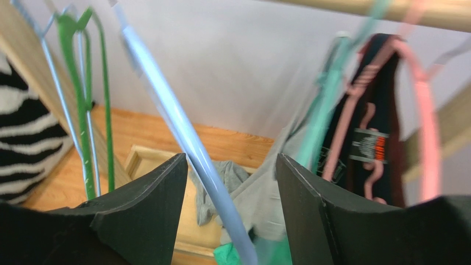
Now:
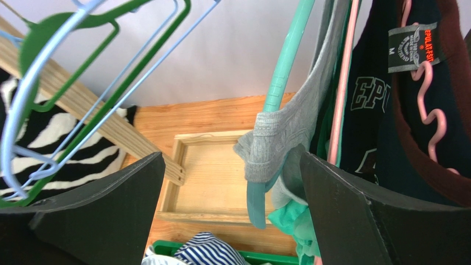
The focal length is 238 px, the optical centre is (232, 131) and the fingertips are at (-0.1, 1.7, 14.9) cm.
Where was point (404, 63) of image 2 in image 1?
[361, 155]
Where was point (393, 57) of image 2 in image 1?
[354, 148]
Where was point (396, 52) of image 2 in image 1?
[357, 145]
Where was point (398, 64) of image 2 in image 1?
[358, 155]
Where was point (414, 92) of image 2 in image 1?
[362, 178]
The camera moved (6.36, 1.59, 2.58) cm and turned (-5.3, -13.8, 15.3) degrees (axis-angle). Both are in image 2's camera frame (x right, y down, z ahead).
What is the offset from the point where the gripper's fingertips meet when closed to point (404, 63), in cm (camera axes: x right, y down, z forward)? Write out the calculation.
Same point in image 1: (361, 155)
Lens distortion: small
Corrected for the turn = (361, 155) rotated by (5.3, 13.8, -15.3) degrees = (447, 85)
Disparity in x = 447 - 404 = 43 px
Pixels from centre = 447 - 232 = 215 px
Depth = (focal length · move right - pixels from centre · move ahead) / disparity = (238 · 6.36 - 215 · 2.58) / 43 = (1513.68 - 554.7) / 43 = 958.98 / 43 = 22.3 cm
Right of the camera ≈ 16.3 cm
Down from the camera ≈ -6.5 cm
Offset = (right, down, depth) - fingertips = (16.3, -6.5, 22.3) - (-0.1, 1.7, 14.9) = (16.4, -8.2, 7.4) cm
Would closing now pinch that exact spot? no
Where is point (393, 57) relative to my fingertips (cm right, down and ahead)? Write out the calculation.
Same point in image 1: (354, 148)
Lens distortion: small
Corrected for the turn = (354, 148) rotated by (5.3, 13.8, -15.3) degrees = (436, 80)
Disparity in x = 436 - 393 = 43 px
Pixels from centre = 436 - 232 = 204 px
Depth = (focal length · move right - pixels from centre · move ahead) / disparity = (238 · 6.36 - 204 · 2.58) / 43 = (1513.68 - 526.32) / 43 = 987.36 / 43 = 23.0 cm
Right of the camera ≈ 15.8 cm
Down from the camera ≈ -7.2 cm
Offset = (right, down, depth) - fingertips = (15.8, -7.2, 23.0) - (-0.1, 1.7, 14.9) = (15.9, -8.9, 8.1) cm
Would closing now pinch that exact spot? no
